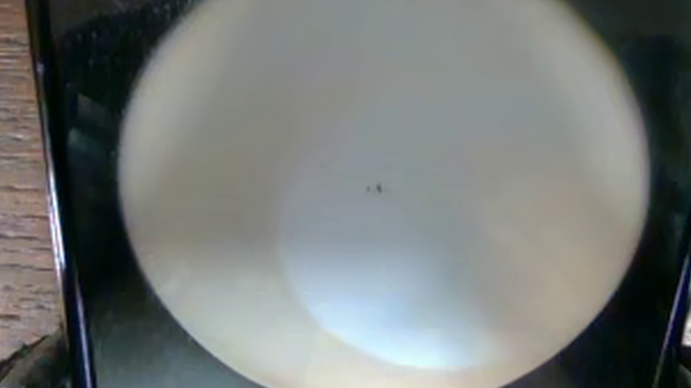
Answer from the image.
Tell me how far into the scene the spot at pixel 228,304 sits, measured from the camera. In centimetres, please. Answer in a sentence.
Relative to the camera, the spot at pixel 228,304 sits at a depth of 8 cm.

What's the depth to the spot at pixel 334,115? In centimetres, please. Answer in a sentence.
Seen from the camera, the spot at pixel 334,115 lies at a depth of 7 cm.

Report the point-to-point distance between the spot at pixel 109,132 and the spot at pixel 421,33. In centimetres, please. Answer in a sentence.
Between the spot at pixel 109,132 and the spot at pixel 421,33, the distance is 3 cm.

what is distance between the spot at pixel 660,5 and the spot at pixel 343,269
In centimetres, please. Answer in a sentence.
In the real scene, the spot at pixel 660,5 and the spot at pixel 343,269 are separated by 4 cm, point to point.

please estimate depth for the spot at pixel 660,5
In centimetres, please. Answer in a sentence.
From the viewpoint of this photo, the spot at pixel 660,5 is 7 cm away.

How far is the spot at pixel 329,14 away from the spot at pixel 228,304? In centimetres, please. Answer in a sentence.
In the real scene, the spot at pixel 329,14 and the spot at pixel 228,304 are separated by 3 cm, point to point.

